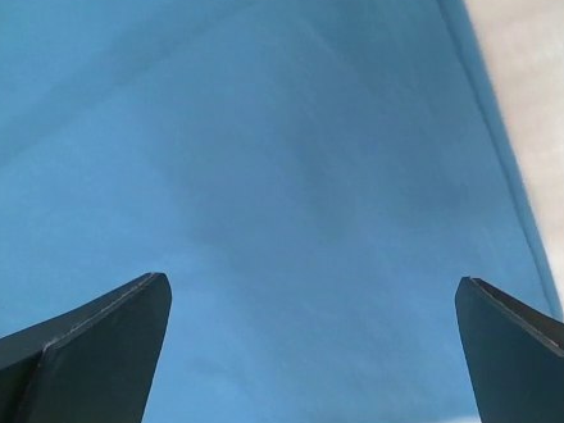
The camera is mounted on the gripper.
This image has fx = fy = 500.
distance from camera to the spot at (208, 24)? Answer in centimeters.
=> 25.0 centimeters.
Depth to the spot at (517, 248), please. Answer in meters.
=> 0.221 meters.
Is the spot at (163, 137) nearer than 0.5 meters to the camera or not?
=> Yep.
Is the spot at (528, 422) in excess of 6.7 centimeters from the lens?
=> Yep.
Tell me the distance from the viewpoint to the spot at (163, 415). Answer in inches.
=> 13.6 inches.
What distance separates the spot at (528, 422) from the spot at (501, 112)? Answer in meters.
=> 0.150 meters.
